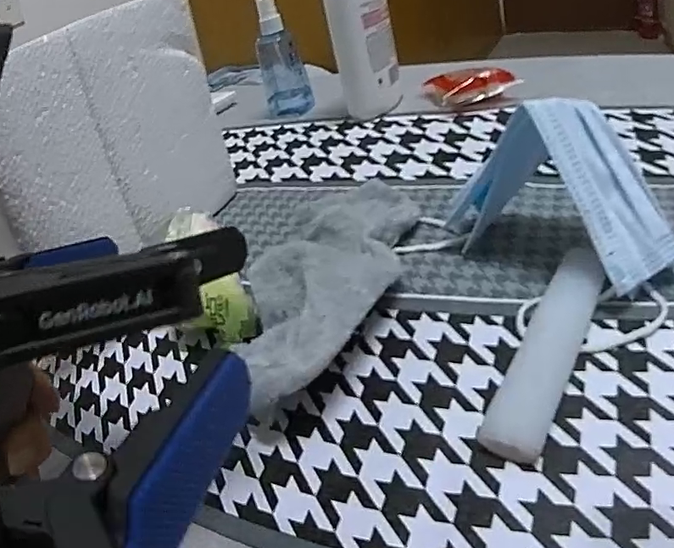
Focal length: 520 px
Question: Give the range difference of the point at (305, 255) relative to the point at (618, 449). (Unit: inches) Leave out the unit.
Answer: 3.9

Question: How far is the point at (289, 421) from me, looking through this camera? (Unit: inches) Leave out the unit.
Answer: 8.1

Question: camera to the point at (537, 302) distance pls
(Unit: inches) Leave out the unit.
Answer: 8.6

